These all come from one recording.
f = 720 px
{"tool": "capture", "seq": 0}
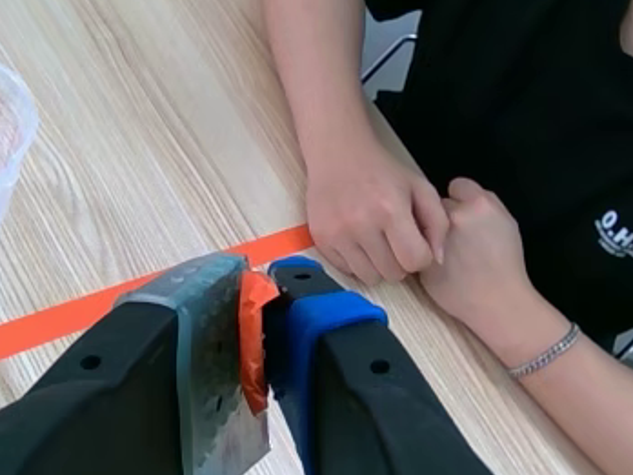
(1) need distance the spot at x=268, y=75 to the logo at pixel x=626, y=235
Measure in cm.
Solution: 32.9
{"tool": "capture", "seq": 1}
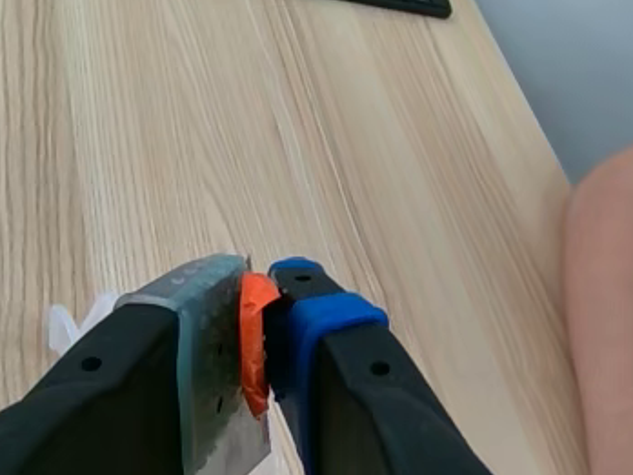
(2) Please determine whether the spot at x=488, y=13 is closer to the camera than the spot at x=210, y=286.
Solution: No.
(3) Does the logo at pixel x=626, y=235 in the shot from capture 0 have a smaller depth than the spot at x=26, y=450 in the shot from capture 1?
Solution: No.
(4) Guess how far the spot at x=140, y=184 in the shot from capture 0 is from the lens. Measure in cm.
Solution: 50.3
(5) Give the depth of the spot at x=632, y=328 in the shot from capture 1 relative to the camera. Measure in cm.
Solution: 44.3
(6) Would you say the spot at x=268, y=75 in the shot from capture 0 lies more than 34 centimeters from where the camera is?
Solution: Yes.
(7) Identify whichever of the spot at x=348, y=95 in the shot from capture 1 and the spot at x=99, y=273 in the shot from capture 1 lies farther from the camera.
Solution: spot at x=348, y=95 in the shot from capture 1
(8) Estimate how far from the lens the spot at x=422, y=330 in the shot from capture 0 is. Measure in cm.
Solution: 55.1
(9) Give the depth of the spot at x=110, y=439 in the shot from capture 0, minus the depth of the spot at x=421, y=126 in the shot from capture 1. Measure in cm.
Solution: -47.7
